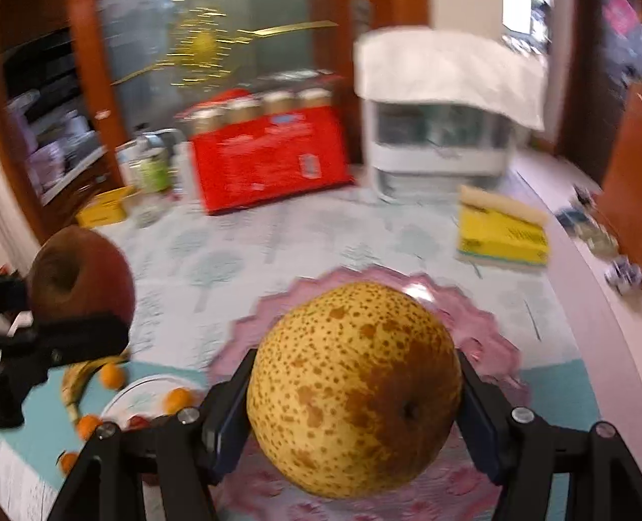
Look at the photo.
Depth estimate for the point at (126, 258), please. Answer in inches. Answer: Around 20.7 in.
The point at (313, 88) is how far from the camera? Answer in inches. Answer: Around 20.3 in.
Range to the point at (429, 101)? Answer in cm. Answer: Around 36.5 cm.
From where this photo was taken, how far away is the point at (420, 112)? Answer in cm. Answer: Around 41.5 cm.
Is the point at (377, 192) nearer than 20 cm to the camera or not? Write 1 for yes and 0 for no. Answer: 0
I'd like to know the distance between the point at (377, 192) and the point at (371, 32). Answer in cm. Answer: Around 33.9 cm.
